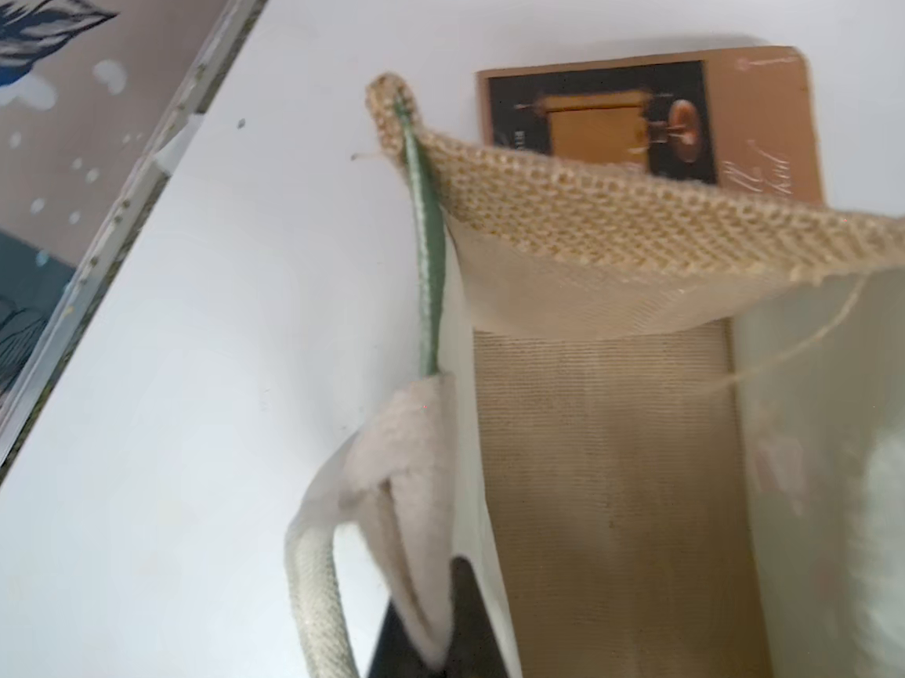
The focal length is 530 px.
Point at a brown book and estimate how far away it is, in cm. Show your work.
Position in the image: (692, 115)
Edge pixels: (481, 72), (813, 127)
Size in pixels = sqrt((813 - 481)^2 + (127 - 72)^2) = 337 px
True size: about 21.1 cm
Depth = focal length * true size / size in pixels = 530 * 21.1 / 337 = 33.2 cm
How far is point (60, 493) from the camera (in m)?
0.29
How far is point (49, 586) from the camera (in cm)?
28.3
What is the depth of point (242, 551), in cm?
28.9
